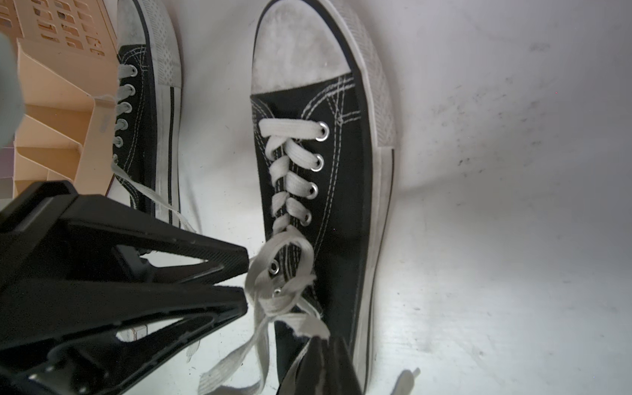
### What's the distance from my viewpoint to the spot at column 296, row 77?
A. 3 centimetres B. 14 centimetres C. 5 centimetres D. 9 centimetres
B

### What's the distance from my viewpoint to the spot at column 188, row 240?
A. 6 centimetres B. 12 centimetres
B

### What's the distance from my viewpoint to the spot at column 109, row 18?
A. 19 centimetres B. 37 centimetres
B

### What's the distance from my viewpoint to the spot at column 281, row 178?
A. 10 centimetres B. 20 centimetres C. 14 centimetres
C

